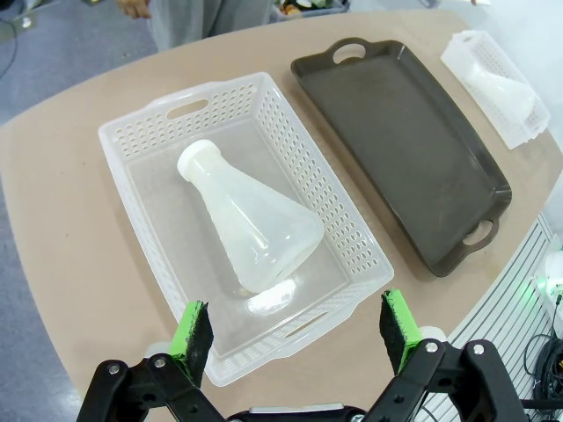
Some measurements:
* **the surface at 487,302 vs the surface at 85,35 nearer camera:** surface at 487,302
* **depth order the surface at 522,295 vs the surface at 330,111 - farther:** surface at 522,295
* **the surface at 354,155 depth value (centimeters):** 43.6
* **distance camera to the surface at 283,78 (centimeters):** 47.1
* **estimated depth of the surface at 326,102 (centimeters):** 47.1
